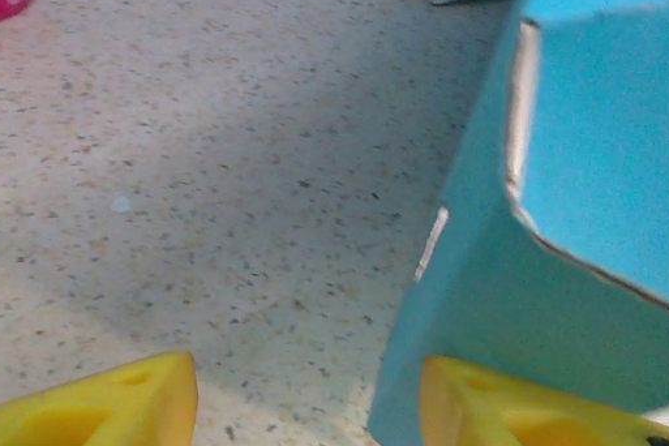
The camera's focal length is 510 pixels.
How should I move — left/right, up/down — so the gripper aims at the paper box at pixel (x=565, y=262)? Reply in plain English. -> The offset is 0.032 meters to the right and 0.037 meters up.
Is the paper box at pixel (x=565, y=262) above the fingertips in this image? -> Yes.
